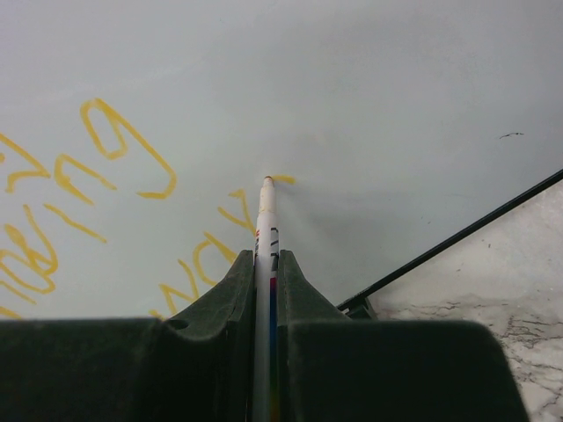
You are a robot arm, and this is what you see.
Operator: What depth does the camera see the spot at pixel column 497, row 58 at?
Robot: The camera is 15.1cm from the spot at pixel column 497, row 58.
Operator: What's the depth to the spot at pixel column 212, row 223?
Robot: Looks like 19.5cm.
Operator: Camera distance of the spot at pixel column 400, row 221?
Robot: It's 19.7cm away.
